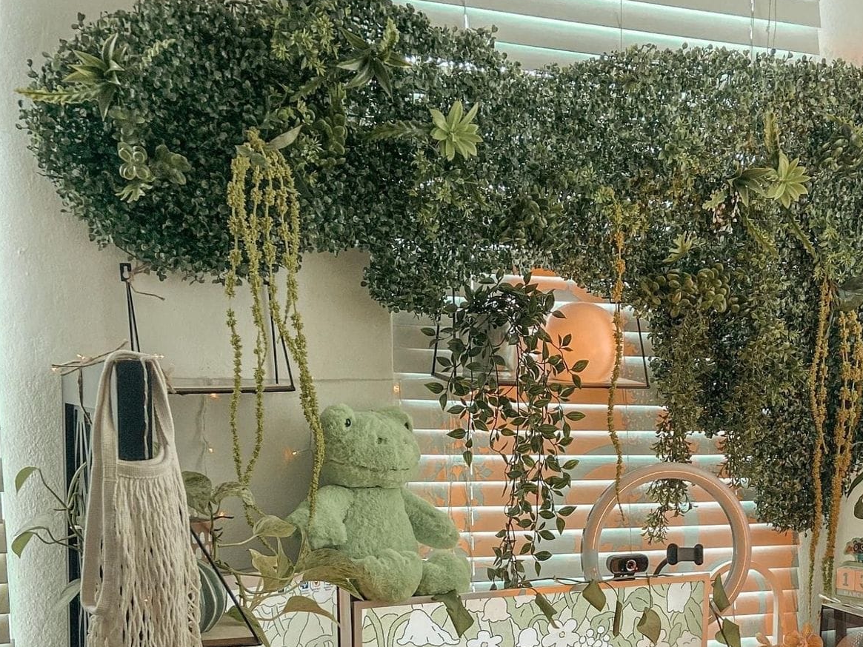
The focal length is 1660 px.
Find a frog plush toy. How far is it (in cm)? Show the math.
Pixel: (380, 508)
Edge pixels: (332, 406), (423, 596)
Size in the image = sqrt((423 - 332)^2 + (596 - 406)^2) = 211 px
Physical size ≈ 28.2 cm
Depth = focal length * physical size / size in the image = 1660 * 28.2 / 211 = 221.9 cm
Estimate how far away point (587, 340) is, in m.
2.374
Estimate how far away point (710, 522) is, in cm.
262.5
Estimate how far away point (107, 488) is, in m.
1.595
